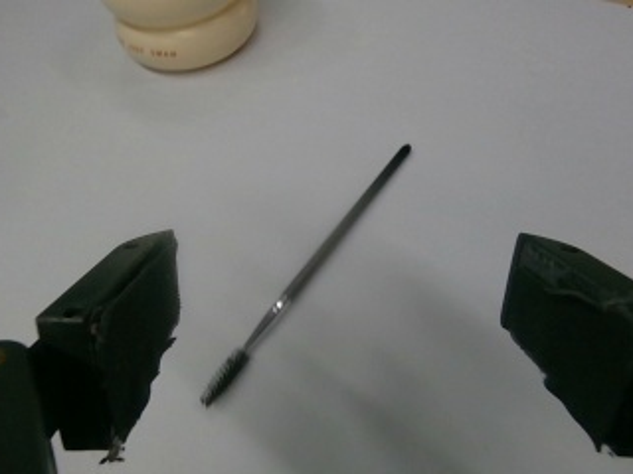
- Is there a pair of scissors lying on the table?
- No, I don't see any scissors on the table.
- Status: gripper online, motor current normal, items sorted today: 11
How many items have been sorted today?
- 11 items
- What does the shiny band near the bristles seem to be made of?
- It looks like it's made of silvery metal.
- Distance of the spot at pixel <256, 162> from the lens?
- The spot at pixel <256, 162> appears at a camera distance of 24.9 centimeters.
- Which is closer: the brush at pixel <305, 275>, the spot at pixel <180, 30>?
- When the brush at pixel <305, 275> and the spot at pixel <180, 30> are compared by distance to the camera, the closer is the brush.
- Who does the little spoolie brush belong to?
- I can't tell who owns it from the photo.
